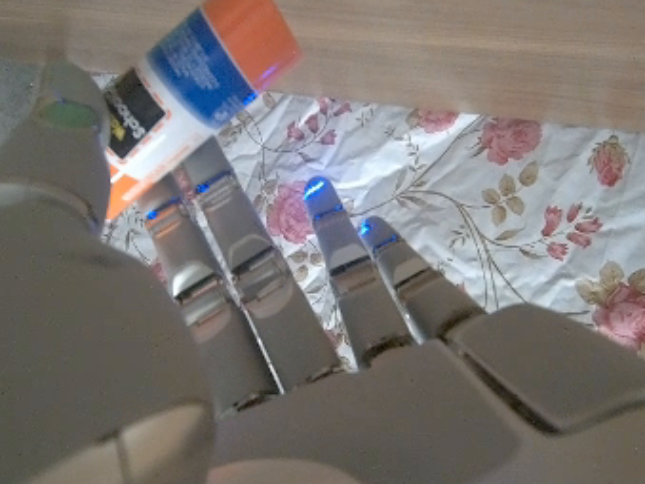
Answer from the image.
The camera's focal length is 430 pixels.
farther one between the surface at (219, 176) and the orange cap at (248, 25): the surface at (219, 176)
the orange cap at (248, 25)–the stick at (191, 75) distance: 19 mm
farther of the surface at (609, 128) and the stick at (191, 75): the surface at (609, 128)
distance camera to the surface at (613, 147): 454 mm
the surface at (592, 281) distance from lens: 438 mm
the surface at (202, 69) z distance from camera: 112 mm
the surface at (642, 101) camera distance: 378 mm
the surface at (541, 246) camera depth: 459 mm
